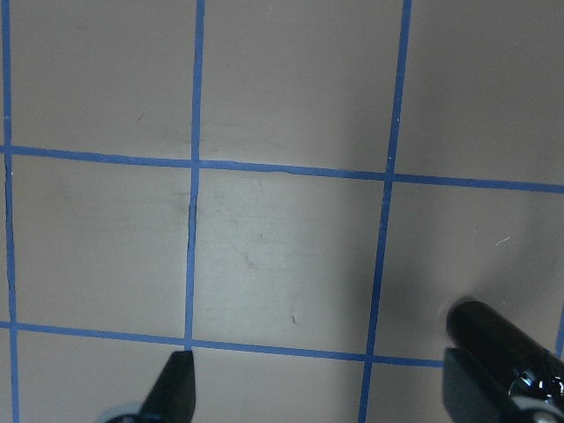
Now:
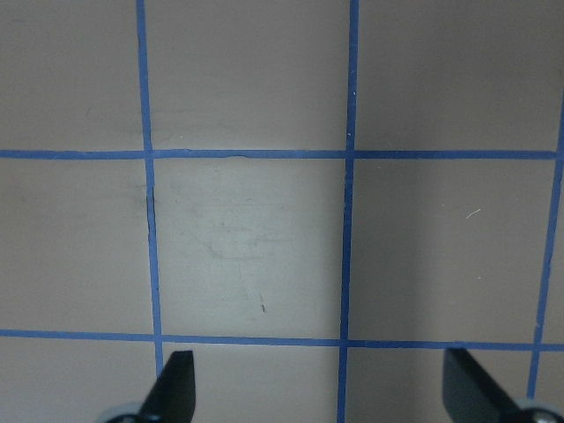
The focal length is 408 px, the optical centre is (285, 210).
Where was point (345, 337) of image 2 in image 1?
[371, 352]
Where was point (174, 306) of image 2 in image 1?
[207, 312]
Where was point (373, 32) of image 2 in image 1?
[420, 63]
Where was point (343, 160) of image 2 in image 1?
[382, 182]
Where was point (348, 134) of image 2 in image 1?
[389, 158]
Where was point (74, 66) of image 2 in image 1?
[130, 75]
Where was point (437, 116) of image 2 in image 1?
[475, 147]
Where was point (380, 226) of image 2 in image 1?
[413, 247]
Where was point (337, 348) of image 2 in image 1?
[362, 363]
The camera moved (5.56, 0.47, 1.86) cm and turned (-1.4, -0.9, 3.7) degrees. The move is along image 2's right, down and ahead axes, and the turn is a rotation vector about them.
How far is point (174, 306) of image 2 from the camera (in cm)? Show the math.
Match in image 1: (207, 312)
Lens distortion: small
Without the rotation = (207, 312) rotated by (1.4, 0.9, -3.7) degrees = (220, 306)
Shift in x = 220 - 174 = 46 px
Pixels from centre = 220 - 285 = -65 px
Depth = (focal length · move right - pixels from centre · move ahead) / shift = (408 · 5.56 - (-65) · 1.86) / 46 = (2268.48 - (-120.9)) / 46 = 2389.38 / 46 = 51.9 cm
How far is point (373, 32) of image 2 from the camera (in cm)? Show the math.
Match in image 1: (420, 63)
Lens distortion: small
Without the rotation = (420, 63) rotated by (1.4, 0.9, -3.7) degrees = (418, 42)
Shift in x = 418 - 373 = 45 px
Pixels from centre = 418 - 285 = 133 px
Depth = (focal length · move right - pixels from centre · move ahead) / shift = (408 · 5.56 - 133 · 1.86) / 45 = (2268.48 - 247.38) / 45 = 2021.1 / 45 = 44.9 cm
